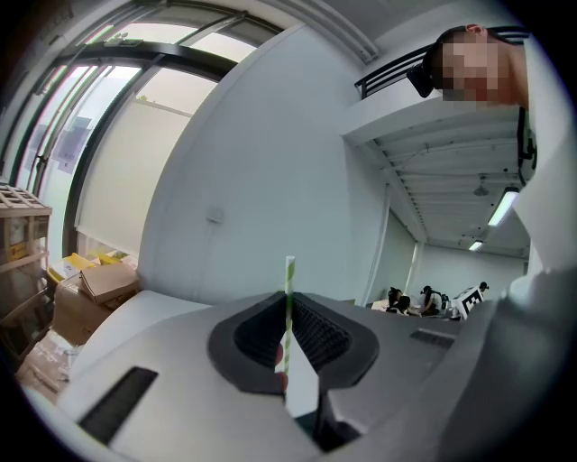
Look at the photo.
1. What's nearer the camera in this picture, pixel (x=406, y=172) or pixel (x=202, y=300)? Tell me briefly.
Pixel (x=202, y=300) is closest.
2. What distance separates pixel (x=406, y=172) from pixel (x=347, y=233)? Roughly is fine. Tell me briefly.
They're about 154 cm apart.
3. How much distance separates the camera from pixel (x=347, y=233)? Roughly is fine. Tell me briefly.
Maybe 130 cm.
4. how much behind pixel (x=270, y=231) is pixel (x=410, y=255)
Roughly is fine. Tell me briefly.
About 292 cm further away.
5. Guess how far pixel (x=348, y=219) is from the lens. Roughly is fine. Tell me briefly.
About 129 cm.
